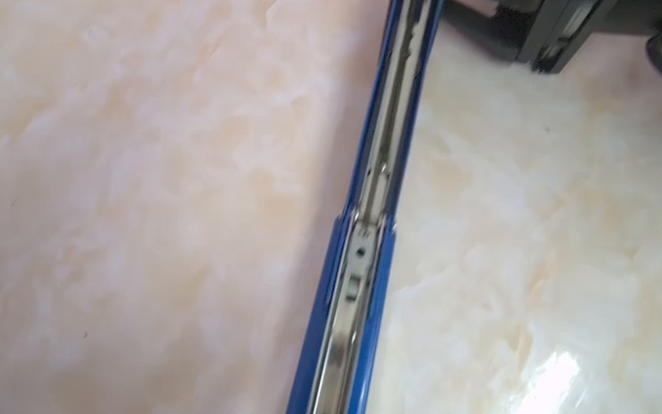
### What's the 3D distance point (x=225, y=344) to point (x=171, y=384)?
approx. 29mm

### What's the 3D distance point (x=287, y=140) to point (x=428, y=33)?
approx. 92mm

### What's the 3D distance point (x=318, y=352) to point (x=218, y=43)?
approx. 175mm

### How far away from the viewer does point (x=287, y=140) sit?
approx. 218mm

### Which of point (x=318, y=352) or point (x=218, y=43) is the shorter distance from the camera?
point (x=318, y=352)

### Which is more close to camera, point (x=171, y=384) or point (x=111, y=177)?
point (x=171, y=384)

### Would point (x=428, y=33) be more than 500mm from the camera in this shot?
no

### Point (x=225, y=344): less than 100mm from camera?
no

